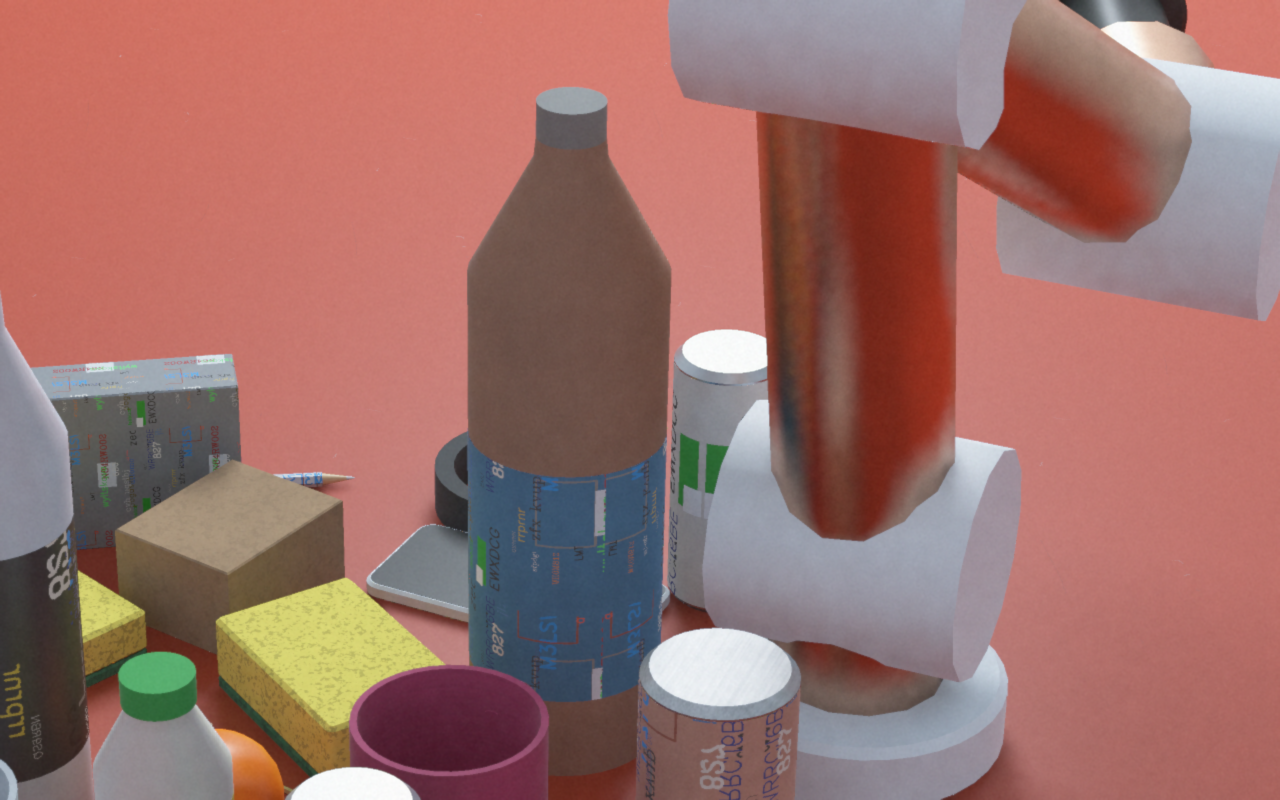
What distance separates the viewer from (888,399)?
129.6cm

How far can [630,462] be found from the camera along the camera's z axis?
52.89 inches

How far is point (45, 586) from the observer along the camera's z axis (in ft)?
4.24

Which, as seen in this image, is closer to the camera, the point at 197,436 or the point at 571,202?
the point at 571,202

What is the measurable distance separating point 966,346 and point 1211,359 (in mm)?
140

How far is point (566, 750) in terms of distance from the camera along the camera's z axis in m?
1.40

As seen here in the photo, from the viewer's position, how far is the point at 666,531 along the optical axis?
1603 millimetres

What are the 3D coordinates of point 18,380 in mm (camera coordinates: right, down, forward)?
(-253, -8, 1265)

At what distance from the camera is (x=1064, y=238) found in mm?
1350

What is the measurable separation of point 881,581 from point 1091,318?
532 millimetres

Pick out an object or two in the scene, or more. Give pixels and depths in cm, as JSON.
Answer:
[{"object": "bottle", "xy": [569, 437], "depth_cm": 132.6}]

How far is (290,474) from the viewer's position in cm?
163.3

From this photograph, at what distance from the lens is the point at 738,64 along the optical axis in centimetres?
119.2

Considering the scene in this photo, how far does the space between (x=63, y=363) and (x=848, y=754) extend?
593mm

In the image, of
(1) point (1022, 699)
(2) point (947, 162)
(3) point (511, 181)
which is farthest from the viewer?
(3) point (511, 181)

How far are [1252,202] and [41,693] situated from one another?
1.807 ft

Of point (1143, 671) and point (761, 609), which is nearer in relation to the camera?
point (761, 609)

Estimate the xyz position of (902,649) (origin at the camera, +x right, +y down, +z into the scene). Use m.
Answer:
(0.114, 0.109, 1.357)
